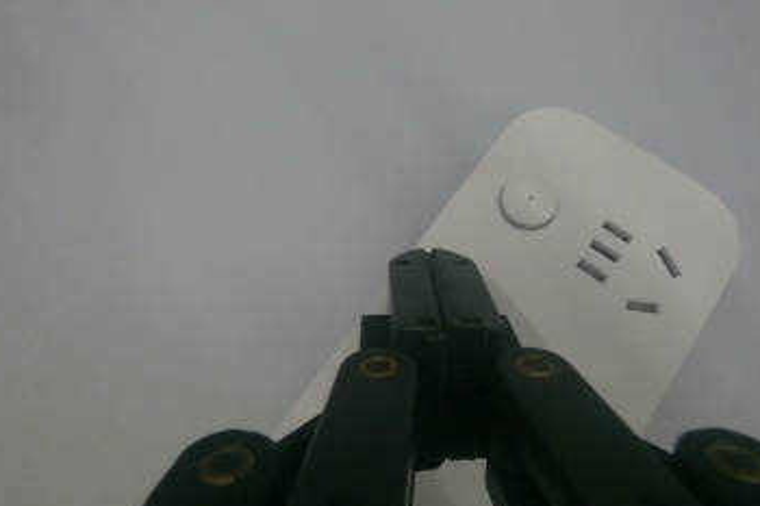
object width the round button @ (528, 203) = 1.4 cm.
